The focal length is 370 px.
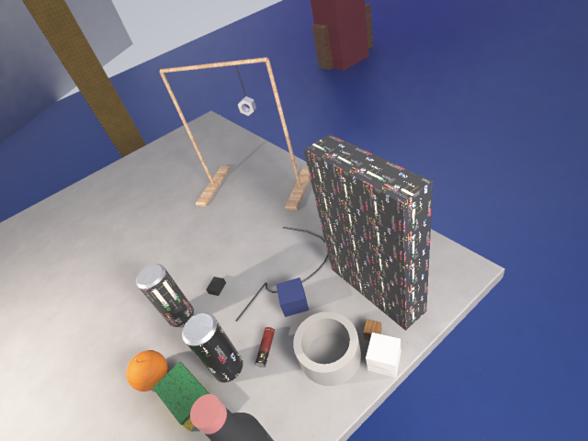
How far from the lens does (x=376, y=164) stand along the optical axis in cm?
47.7

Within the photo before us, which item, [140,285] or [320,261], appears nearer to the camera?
[140,285]

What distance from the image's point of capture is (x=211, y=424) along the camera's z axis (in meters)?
0.338

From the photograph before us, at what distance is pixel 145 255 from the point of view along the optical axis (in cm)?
87.8

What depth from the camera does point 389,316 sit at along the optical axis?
0.627m

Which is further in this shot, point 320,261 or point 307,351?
point 320,261

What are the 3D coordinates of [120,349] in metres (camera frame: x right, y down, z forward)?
(-0.328, 0.244, 0.700)

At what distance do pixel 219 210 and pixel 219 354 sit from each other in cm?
45.7

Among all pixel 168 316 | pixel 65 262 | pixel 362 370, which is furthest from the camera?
pixel 65 262

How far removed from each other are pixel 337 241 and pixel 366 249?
0.078m

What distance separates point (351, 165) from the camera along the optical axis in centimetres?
48.7

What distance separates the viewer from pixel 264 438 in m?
0.411

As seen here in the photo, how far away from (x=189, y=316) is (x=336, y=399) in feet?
1.036

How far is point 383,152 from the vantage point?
210.9 cm

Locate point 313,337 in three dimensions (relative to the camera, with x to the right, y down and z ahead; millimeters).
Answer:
(33, 198, 624)

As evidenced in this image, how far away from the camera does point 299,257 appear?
769mm

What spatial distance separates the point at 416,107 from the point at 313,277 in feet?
6.541
